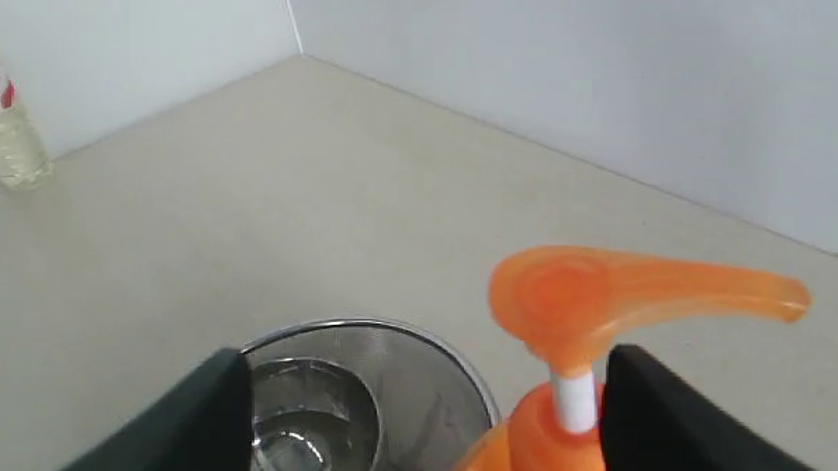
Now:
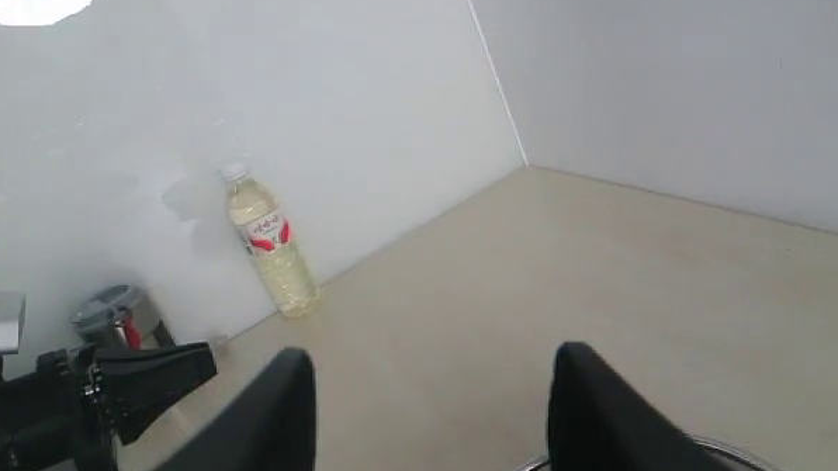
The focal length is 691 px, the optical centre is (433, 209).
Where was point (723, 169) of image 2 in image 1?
[477, 83]
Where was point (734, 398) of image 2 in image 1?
[450, 292]
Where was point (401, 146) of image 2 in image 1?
[160, 15]
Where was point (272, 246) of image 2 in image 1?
out of view
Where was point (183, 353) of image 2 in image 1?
out of view
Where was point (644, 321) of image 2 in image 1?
[388, 219]
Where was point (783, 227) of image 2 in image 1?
[520, 143]
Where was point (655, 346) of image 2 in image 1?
[393, 243]
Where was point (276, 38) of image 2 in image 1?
out of view
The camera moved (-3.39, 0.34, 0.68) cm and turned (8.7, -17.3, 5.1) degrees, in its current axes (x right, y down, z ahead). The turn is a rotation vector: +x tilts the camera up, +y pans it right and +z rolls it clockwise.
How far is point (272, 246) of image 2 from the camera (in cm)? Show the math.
In image 1: out of view, so can't triangulate
Estimated depth ≈ 89.7 cm
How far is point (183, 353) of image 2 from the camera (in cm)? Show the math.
In image 1: out of view, so can't triangulate
Estimated depth ≈ 44.5 cm
